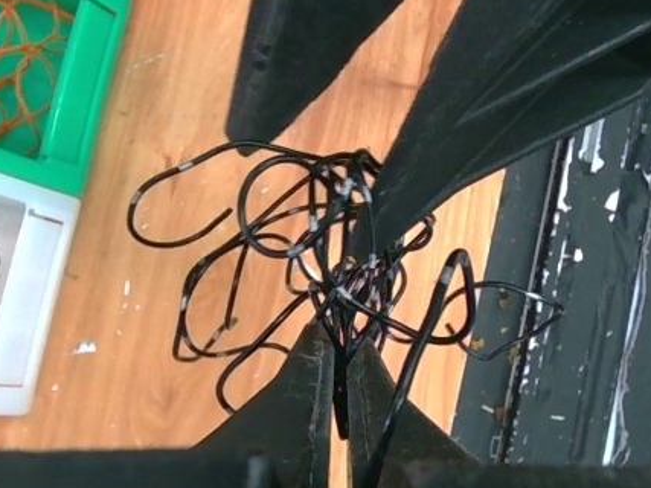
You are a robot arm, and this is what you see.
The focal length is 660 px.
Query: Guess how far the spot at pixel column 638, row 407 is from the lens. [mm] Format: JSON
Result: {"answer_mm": 413}
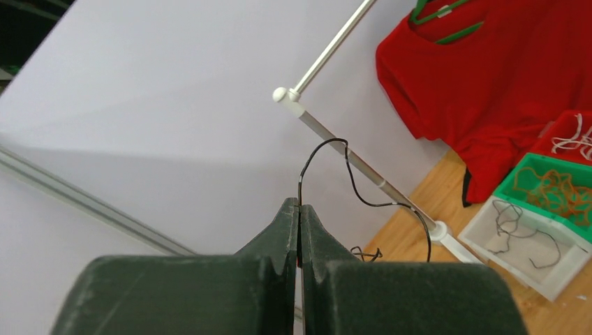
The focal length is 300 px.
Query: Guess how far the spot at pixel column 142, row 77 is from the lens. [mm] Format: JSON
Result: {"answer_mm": 642}
